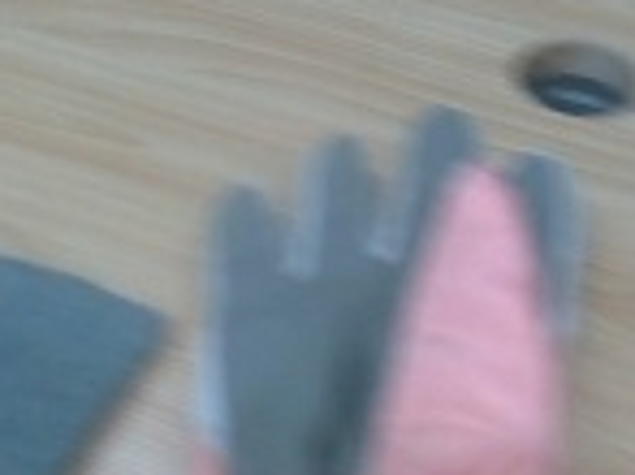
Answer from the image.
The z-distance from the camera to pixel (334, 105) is 37.2 cm.
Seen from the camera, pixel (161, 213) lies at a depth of 33.0 cm.
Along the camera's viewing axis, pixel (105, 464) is 26.1 cm out.
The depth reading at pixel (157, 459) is 26.1 cm.
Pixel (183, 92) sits 37.7 cm from the camera.
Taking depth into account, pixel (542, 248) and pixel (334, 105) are 12.0 cm apart.
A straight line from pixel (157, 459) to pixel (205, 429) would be 3.2 cm long.
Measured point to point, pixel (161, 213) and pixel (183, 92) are 6.9 cm apart.
